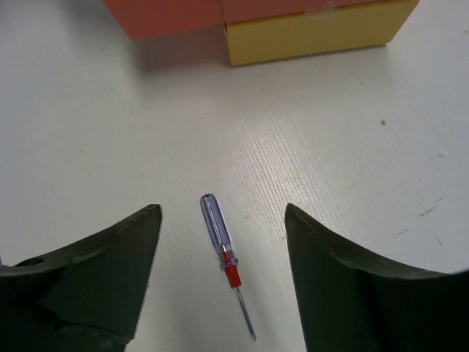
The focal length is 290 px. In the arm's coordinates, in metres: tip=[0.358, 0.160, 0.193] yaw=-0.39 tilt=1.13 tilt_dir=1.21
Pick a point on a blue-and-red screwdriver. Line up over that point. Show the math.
Blue-and-red screwdriver: pixel (218, 234)
Spot straight below the gripper: (238, 232)
Offset right in the image ~ -0.021 m
Offset up in the image ~ -0.002 m
Image right, in the arm's axes = (cos(yaw), sin(yaw)) = (cos(-0.39), sin(-0.39)) = (0.925, -0.380)
Image up, in the arm's axes = (-sin(yaw), cos(yaw)) = (0.380, 0.925)
Move = offset right * image right + offset up * image up = -0.021 * (0.925, -0.380) + (-0.002) * (0.380, 0.925) = (-0.020, 0.006) m
New position = tip + move = (0.358, 0.160) + (-0.020, 0.006) = (0.338, 0.166) m
Length of the move = sqrt((-0.020)**2 + 0.006**2) = 0.021 m
Lined up already (within 0.02 m)? 0.021 >= 0.02, so no
